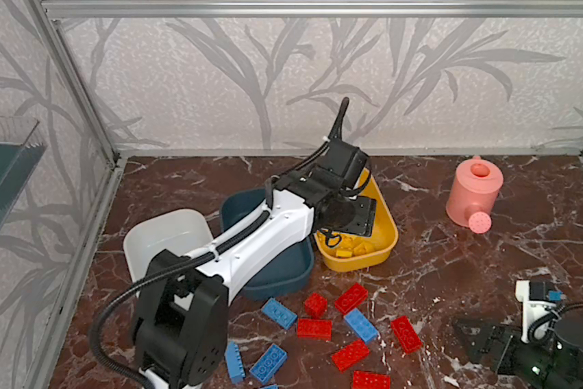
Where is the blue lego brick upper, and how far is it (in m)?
(281, 313), 0.959 m
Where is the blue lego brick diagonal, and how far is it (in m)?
(269, 363), 0.883 m
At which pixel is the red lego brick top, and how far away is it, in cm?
(346, 304), 95.2 cm
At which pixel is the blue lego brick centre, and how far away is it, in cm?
(365, 328), 92.6 cm
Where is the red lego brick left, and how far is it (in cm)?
(317, 328), 92.2 cm
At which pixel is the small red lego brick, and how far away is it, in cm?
(315, 305), 93.5 cm
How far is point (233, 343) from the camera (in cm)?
90.3
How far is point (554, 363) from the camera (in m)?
0.66
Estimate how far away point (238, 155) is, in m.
1.23
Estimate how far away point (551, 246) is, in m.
1.06
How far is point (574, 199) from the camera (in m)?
1.15
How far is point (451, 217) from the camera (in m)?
1.10
